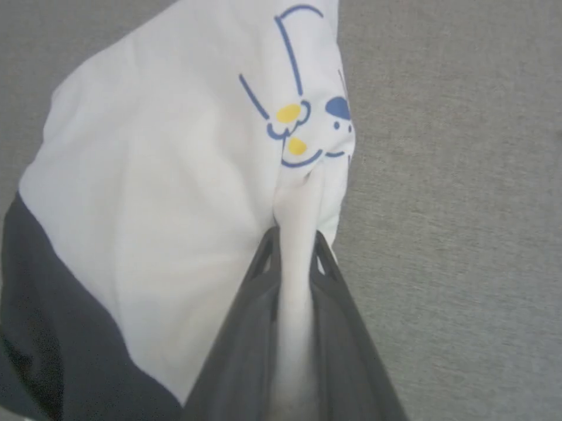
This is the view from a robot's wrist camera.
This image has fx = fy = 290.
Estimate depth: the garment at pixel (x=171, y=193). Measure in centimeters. approximately 13.8 cm
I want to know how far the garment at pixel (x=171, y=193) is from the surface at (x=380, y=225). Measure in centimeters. approximately 10.6 cm
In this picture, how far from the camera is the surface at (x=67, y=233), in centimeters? approximately 15.0 cm
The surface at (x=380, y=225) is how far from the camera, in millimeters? approximately 150 mm
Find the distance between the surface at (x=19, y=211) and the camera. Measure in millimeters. approximately 154 mm
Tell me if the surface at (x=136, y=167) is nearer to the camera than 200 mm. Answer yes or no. yes
